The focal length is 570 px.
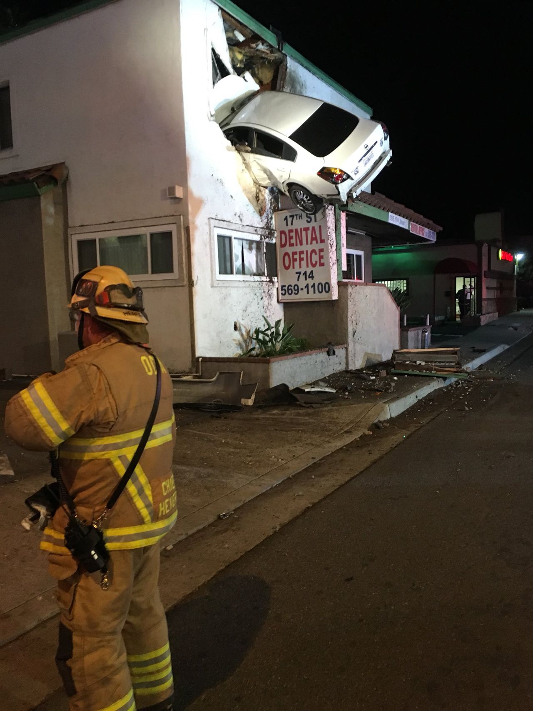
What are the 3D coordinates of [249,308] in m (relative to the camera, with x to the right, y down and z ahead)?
(-0.33, -0.90, 11.00)

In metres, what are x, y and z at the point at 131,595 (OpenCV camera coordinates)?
(-0.56, 1.00, 2.39)

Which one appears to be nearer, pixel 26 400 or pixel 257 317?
pixel 26 400

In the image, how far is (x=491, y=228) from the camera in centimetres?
3469

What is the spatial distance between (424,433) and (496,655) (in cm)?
480

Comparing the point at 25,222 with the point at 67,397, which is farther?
the point at 25,222

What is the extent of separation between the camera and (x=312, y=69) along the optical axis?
13.1m

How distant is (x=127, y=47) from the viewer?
32.1 ft

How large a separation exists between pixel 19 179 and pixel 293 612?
9666mm

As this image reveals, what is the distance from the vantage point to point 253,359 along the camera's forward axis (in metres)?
9.23

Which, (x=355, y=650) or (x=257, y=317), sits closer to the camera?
(x=355, y=650)

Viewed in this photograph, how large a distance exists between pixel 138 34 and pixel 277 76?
330 centimetres

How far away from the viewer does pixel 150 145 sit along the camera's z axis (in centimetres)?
973

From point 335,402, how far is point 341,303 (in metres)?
2.87

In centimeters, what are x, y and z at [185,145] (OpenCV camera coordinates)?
(-133, -346, 946)

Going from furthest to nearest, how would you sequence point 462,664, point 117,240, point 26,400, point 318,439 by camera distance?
point 117,240 → point 318,439 → point 462,664 → point 26,400

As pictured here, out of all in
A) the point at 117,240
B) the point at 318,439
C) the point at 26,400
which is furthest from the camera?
the point at 117,240

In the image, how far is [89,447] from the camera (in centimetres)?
225

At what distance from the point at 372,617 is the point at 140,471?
188cm

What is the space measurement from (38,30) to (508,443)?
10.9 metres

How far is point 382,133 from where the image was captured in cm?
1066

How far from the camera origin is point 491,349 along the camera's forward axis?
16.5 meters

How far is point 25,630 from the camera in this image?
131 inches
